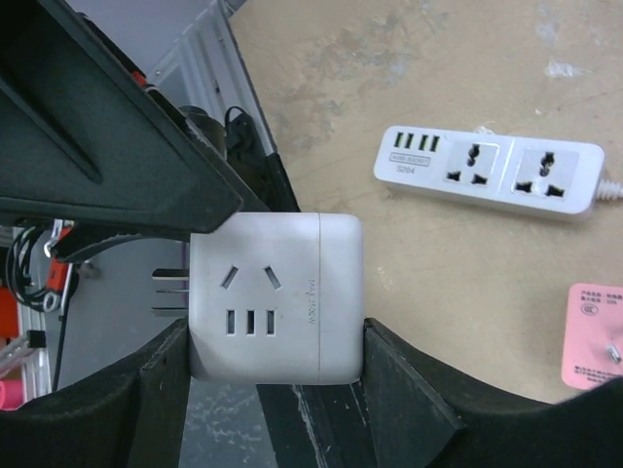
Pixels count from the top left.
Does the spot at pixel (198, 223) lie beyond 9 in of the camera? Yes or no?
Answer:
no
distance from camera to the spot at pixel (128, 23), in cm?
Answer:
It's roughly 55.6 cm from the lens.
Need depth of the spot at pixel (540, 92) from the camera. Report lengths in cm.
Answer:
Around 33.9 cm.
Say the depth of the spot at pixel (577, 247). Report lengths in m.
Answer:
0.308 m.
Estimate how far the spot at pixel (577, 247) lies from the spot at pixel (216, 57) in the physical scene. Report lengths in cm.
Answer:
Somewhere around 46.3 cm.
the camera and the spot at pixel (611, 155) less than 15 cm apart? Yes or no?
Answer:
no
